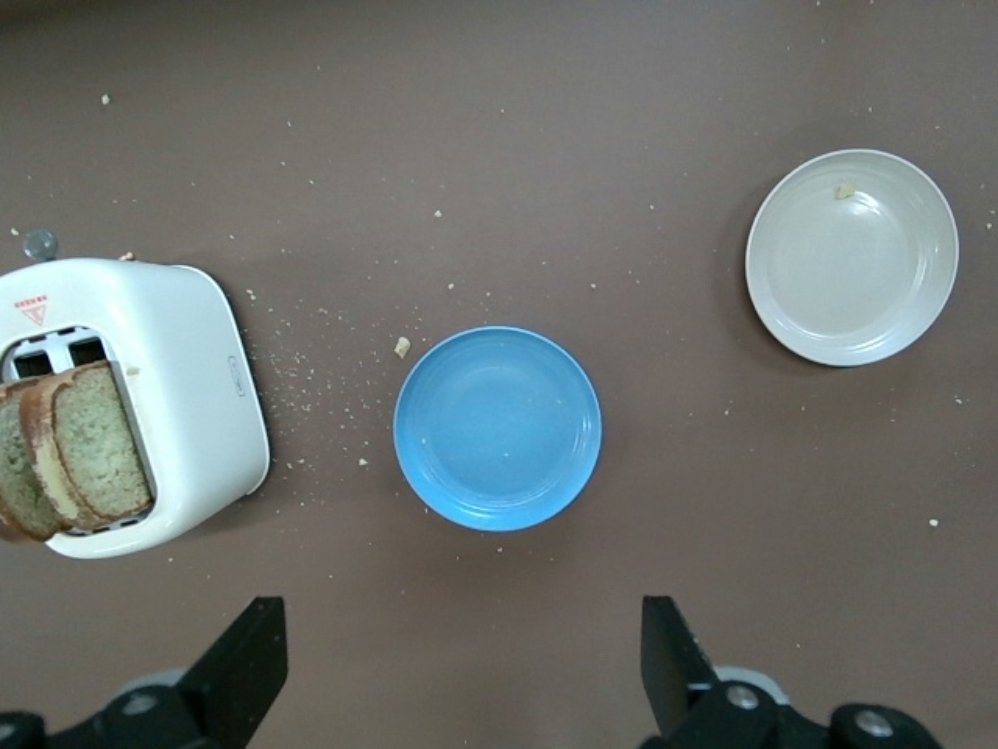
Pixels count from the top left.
With the camera turning rightward, would whatever is at the centre of the current view leave the shot earlier or later than the toaster?
1: earlier 2: later

2

Looking at a transparency of this image from its reverse side, is the toaster to the right or left?
1: right 2: left

1

